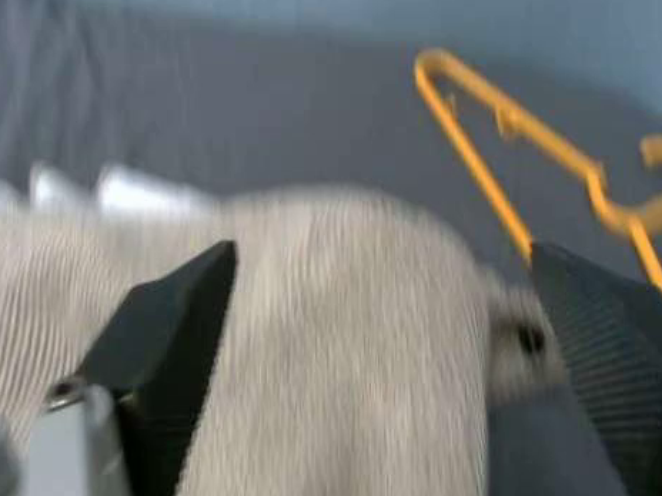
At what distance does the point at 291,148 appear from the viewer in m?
0.468

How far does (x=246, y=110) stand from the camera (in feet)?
1.646

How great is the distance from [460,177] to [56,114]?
0.427 m

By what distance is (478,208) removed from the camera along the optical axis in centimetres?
42.0

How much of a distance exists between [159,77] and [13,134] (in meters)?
0.153

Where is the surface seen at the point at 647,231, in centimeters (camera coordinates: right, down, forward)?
(27.7, -1.1, 39.4)

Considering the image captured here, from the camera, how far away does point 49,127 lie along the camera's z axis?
49.6cm

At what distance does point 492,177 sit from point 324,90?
19.6cm

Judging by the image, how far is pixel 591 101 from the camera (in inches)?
19.55

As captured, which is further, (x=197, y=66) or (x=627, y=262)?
(x=197, y=66)

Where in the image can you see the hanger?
(548, 138)

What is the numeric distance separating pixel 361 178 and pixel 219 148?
0.147 metres

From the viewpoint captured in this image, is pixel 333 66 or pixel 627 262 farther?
pixel 333 66

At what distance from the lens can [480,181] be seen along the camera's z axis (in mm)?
434

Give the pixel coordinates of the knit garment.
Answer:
[321,354]

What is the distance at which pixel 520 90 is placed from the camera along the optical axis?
1.658 ft

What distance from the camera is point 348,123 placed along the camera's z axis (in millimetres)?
486

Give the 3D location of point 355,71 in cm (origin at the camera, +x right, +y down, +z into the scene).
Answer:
(2.9, -14.9, 52.9)
